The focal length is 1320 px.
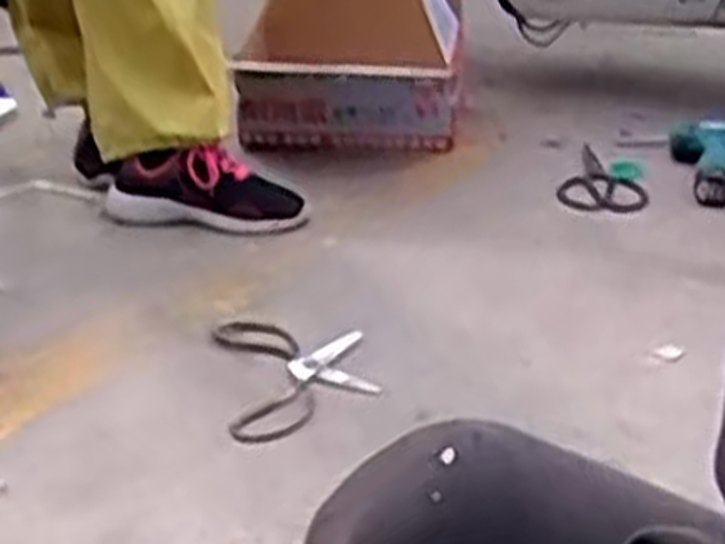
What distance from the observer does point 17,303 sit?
1420 millimetres

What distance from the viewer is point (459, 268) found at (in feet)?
4.736

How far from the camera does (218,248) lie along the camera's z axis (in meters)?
1.508

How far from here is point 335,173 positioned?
1.686m

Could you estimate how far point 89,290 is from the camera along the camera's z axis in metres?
1.438

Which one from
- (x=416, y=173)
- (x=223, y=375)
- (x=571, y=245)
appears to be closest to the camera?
(x=223, y=375)

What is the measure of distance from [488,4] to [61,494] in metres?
1.136

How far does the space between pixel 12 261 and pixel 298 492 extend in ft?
1.865

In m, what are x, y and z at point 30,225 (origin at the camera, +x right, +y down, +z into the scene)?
(-0.409, -0.058, 1.622)

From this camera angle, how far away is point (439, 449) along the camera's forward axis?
45.8cm

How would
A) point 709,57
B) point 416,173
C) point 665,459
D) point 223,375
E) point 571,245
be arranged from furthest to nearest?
point 709,57
point 416,173
point 571,245
point 223,375
point 665,459

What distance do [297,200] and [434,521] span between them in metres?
1.157

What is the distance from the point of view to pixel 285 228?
5.101 feet

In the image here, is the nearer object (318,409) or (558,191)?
(318,409)

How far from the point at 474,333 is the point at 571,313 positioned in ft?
0.384

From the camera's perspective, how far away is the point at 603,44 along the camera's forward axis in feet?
6.729

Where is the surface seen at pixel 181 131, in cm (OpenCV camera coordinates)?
(-21.8, -16.9, 158.1)

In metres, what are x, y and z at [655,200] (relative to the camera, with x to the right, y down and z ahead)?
(0.364, -0.090, 1.636)

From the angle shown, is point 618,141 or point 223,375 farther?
point 618,141

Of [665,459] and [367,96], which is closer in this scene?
[665,459]

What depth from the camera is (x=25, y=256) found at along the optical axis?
1.531 meters

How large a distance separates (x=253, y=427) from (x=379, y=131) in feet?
2.175

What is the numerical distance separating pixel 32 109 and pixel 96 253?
1.494ft
